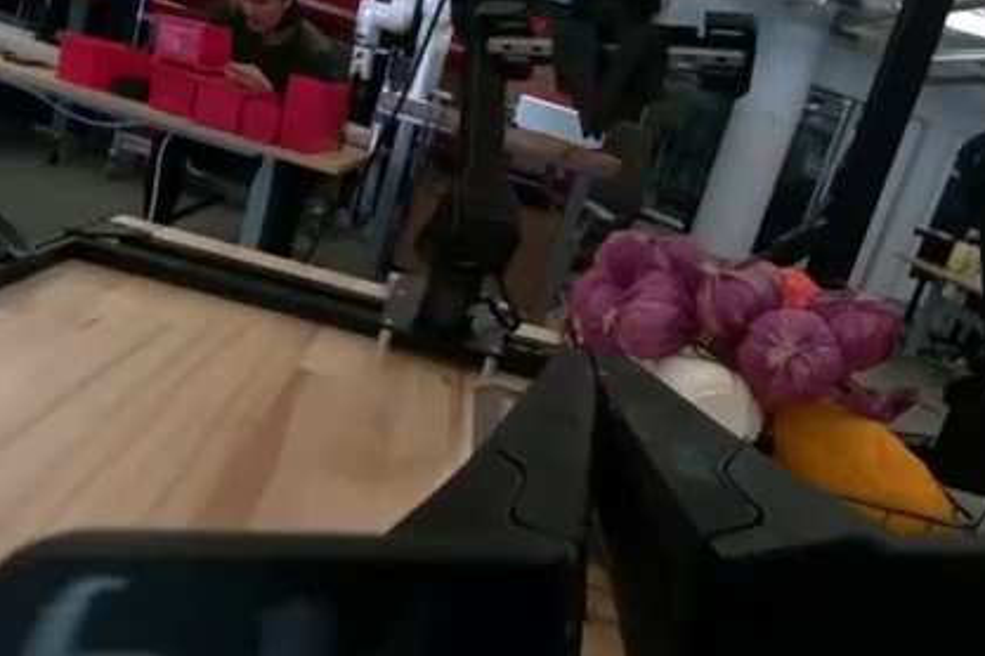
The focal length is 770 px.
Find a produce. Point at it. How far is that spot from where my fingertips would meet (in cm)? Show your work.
Where the fingertips would meet: pixel (602, 393), depth ~ 11.0 cm
Produce: pixel (792, 366), depth ~ 37.4 cm
Ahead = object depth - fingertip depth = 37.4 - 11.0 = 26.4 cm
Right of the fingertips ~ 11.8 cm
Down from the fingertips ~ 3.3 cm
Distance = sqrt(ahead**2 + right**2 + down**2) = sqrt(26.4**2 + 11.8**2 + 3.3**2) = 29.1 cm
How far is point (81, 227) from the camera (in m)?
0.76
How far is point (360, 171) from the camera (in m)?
2.33
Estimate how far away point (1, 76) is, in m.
2.09
